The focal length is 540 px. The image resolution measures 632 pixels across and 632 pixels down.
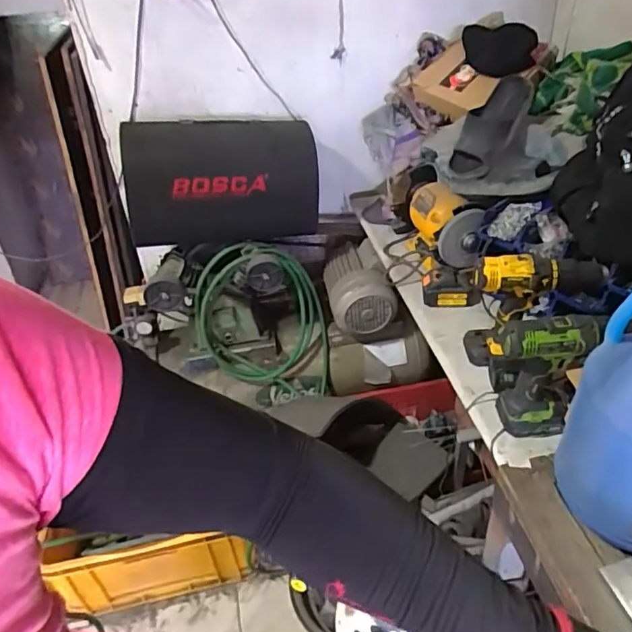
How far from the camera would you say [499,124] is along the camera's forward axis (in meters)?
1.208

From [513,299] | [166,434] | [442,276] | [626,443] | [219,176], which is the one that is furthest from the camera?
[219,176]

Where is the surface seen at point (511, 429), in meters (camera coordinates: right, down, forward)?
(0.351, 0.201, 0.947)

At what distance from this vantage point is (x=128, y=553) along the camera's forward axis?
4.696 ft

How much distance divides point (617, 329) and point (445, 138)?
101.9 cm

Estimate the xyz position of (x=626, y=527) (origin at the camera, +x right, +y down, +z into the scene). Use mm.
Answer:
(269, 182, 456)

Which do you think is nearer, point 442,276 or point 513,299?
point 513,299

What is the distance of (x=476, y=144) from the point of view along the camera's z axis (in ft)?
4.147

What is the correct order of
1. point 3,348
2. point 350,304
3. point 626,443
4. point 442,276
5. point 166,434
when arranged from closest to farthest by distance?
point 3,348
point 166,434
point 626,443
point 442,276
point 350,304

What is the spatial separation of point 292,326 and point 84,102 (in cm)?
88.6

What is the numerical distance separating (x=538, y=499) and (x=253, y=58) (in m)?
1.412

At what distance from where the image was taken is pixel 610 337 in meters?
0.466

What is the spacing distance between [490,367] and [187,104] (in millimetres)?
1092

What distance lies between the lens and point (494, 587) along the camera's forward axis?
1.212 feet

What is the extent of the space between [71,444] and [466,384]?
92.1 centimetres

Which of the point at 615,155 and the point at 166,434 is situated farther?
the point at 615,155

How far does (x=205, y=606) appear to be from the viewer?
157.4 centimetres

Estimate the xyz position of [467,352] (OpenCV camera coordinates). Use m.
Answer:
(0.316, 0.073, 1.103)

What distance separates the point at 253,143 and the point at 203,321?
1.756 feet

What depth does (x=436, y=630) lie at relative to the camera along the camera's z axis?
0.364 m

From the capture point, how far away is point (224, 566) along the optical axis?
1544 millimetres

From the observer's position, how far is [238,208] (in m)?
1.445
